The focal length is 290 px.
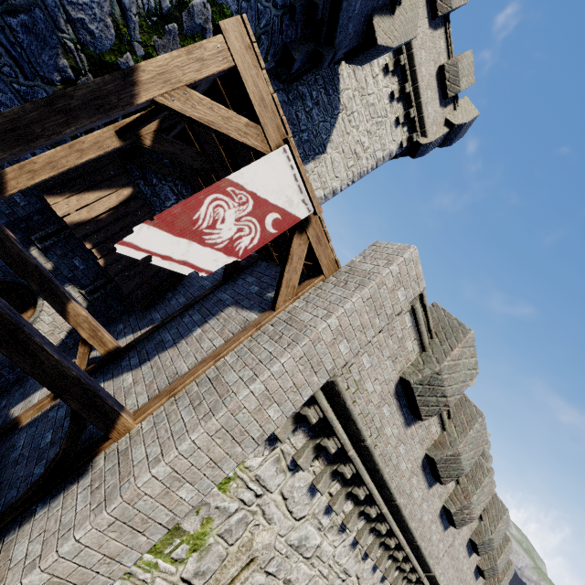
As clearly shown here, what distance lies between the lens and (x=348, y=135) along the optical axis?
11719 mm

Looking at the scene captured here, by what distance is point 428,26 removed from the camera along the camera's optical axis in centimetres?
1208

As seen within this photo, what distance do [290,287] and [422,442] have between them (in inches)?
209

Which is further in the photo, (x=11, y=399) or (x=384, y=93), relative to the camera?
(x=384, y=93)

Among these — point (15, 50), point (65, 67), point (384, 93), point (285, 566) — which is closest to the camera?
point (15, 50)

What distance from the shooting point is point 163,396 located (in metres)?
4.57

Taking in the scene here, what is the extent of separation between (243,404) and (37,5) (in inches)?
256

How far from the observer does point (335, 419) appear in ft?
17.3

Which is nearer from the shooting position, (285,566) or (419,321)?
(419,321)

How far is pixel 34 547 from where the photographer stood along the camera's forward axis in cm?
335

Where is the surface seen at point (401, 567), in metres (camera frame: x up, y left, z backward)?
(-8.32, -3.31, -8.86)

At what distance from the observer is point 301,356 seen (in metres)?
4.38

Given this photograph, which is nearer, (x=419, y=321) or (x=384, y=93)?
(x=419, y=321)

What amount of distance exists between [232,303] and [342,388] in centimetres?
292

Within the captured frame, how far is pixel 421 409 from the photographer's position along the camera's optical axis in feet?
20.1

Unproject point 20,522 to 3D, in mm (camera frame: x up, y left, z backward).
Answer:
(-2947, 3486, -3750)

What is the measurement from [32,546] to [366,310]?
17.2 feet

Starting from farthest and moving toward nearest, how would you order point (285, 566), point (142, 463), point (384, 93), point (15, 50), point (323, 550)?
point (384, 93), point (323, 550), point (285, 566), point (15, 50), point (142, 463)

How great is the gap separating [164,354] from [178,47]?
20.3ft

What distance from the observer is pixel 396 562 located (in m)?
8.98

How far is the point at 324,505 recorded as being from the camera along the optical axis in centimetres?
645

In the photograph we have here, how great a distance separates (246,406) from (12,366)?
300 inches

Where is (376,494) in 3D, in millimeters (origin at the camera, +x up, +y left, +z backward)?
(-4597, -1908, -6672)
